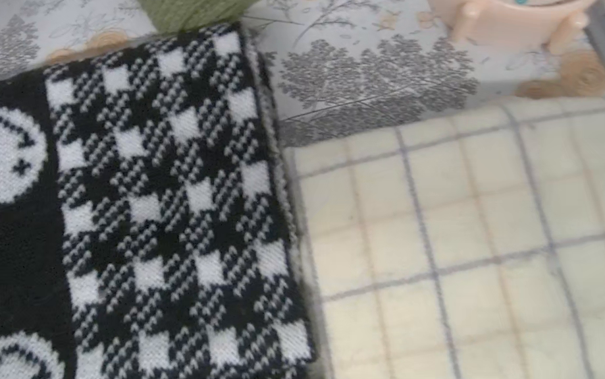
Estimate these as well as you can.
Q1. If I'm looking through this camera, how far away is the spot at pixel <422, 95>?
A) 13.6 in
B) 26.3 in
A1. A) 13.6 in

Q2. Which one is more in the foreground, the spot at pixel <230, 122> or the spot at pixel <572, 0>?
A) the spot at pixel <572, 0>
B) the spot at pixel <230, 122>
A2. B) the spot at pixel <230, 122>

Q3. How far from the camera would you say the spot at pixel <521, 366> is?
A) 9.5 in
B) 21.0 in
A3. A) 9.5 in

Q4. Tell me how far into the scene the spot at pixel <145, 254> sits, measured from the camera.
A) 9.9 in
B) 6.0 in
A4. A) 9.9 in

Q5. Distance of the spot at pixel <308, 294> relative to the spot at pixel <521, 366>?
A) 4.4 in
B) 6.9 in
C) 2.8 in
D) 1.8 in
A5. A) 4.4 in

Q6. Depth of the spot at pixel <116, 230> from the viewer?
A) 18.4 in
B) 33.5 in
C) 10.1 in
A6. C) 10.1 in

